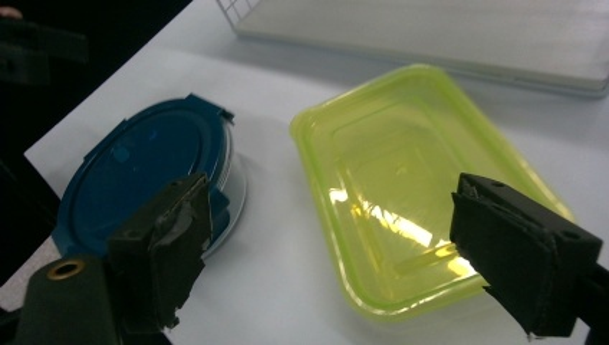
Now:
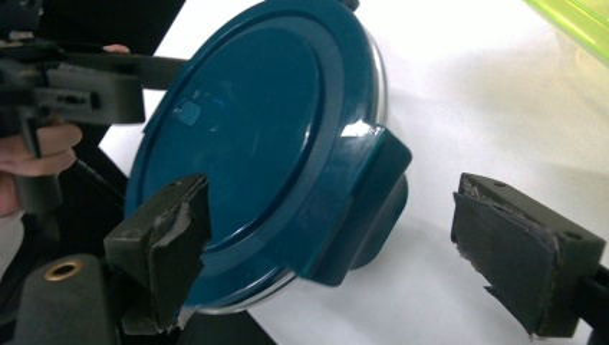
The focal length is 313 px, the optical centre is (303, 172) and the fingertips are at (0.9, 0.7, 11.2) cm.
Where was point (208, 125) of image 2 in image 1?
[132, 165]
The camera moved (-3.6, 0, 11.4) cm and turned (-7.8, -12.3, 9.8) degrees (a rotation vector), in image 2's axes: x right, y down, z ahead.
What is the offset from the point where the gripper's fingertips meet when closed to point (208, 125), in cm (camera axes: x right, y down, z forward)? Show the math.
Same point in image 1: (132, 165)
Lens distortion: small
Without the rotation = (132, 165) rotated by (7.8, 12.3, -9.8) degrees = (208, 146)
Parallax in y = 146 − 125 = 21 px
Pixels from centre = 146 − 172 = -26 px
Depth = (focal length × move down − pixels from centre × move ahead) ÷ parallax = (313 × 0 − (-26) × 11.4) ÷ 21 = (0 − (-296.4)) ÷ 21 = 296.4 ÷ 21 = 14.1 cm
Right of the camera = (x − centre x) × depth ÷ focal length = (208 − 303) × 14.1 ÷ 313 = -4.3 cm
Down from the camera = (y − centre y) × depth ÷ focal length = (125 − 172) × 14.1 ÷ 313 = -2.1 cm
Offset = (right, down, depth) − fingertips = (-4.3, -2.1, 14.1) − (0.9, 0.7, 11.2) = (-5.2, -2.8, 2.9) cm
If I closed now, would that point be between the fingertips? no
